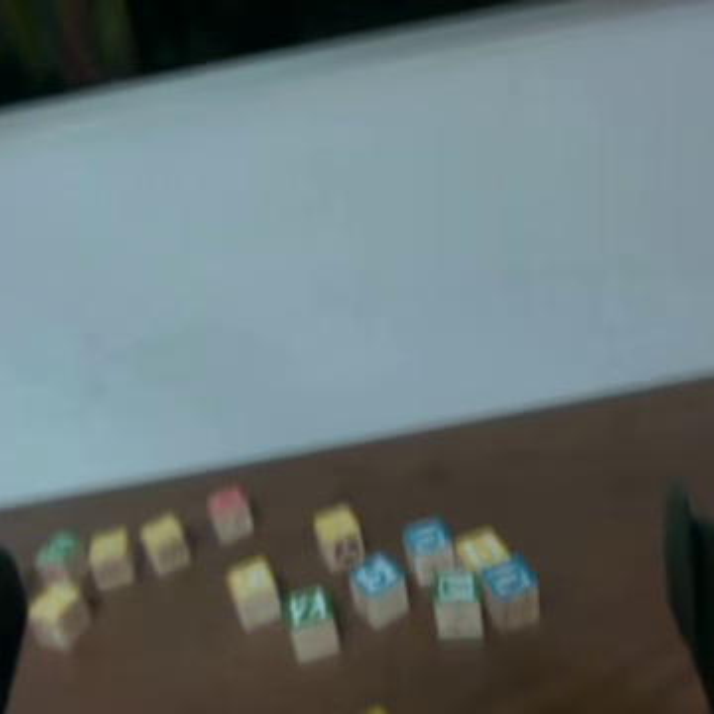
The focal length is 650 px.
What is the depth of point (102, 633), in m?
0.490
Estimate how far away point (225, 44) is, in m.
0.561
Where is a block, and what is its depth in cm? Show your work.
Position in the image: (379, 592)
Endpoints: (365, 563), (393, 619)
Span in the image = √((393 - 365)² + (619 - 563)²) = 63 px
True span ≈ 4.3 cm
Distance from the camera = focal length × true span / span in the image = 650 × 4.3 / 63 = 44.4 cm
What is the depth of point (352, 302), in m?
0.615
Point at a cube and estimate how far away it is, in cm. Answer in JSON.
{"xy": [308, 605], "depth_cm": 44.2}
